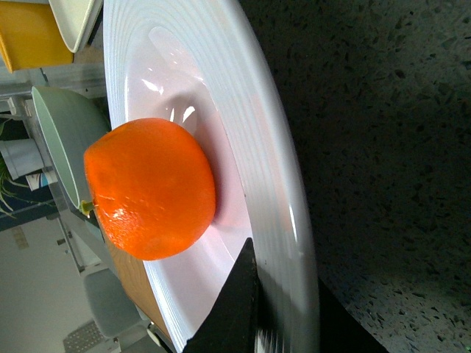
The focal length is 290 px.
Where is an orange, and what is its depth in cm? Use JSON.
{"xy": [149, 176], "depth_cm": 12.3}
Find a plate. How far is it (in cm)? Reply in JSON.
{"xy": [203, 73], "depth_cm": 7.5}
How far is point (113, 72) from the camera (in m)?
0.177
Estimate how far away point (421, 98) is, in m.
0.078
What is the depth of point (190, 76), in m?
0.136
